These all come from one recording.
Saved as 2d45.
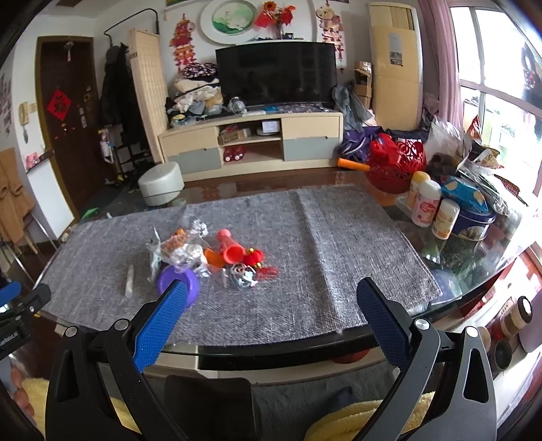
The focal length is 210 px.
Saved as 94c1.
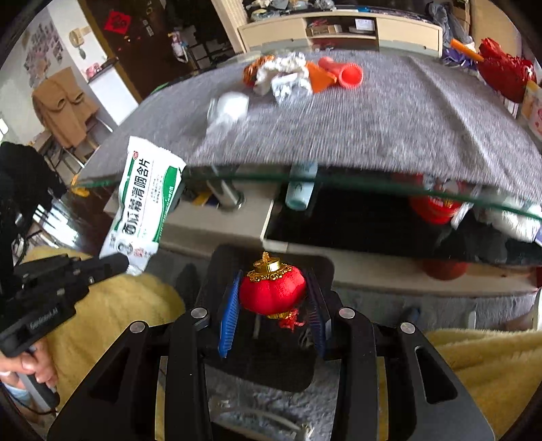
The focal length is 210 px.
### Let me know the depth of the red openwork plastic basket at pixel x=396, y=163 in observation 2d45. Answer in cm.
46.9 cm

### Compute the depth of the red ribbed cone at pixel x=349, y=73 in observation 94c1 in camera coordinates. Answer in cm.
20.4 cm

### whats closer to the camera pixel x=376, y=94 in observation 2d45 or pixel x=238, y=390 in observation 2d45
Pixel x=238, y=390 in observation 2d45

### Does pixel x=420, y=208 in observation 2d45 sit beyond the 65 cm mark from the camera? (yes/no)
No

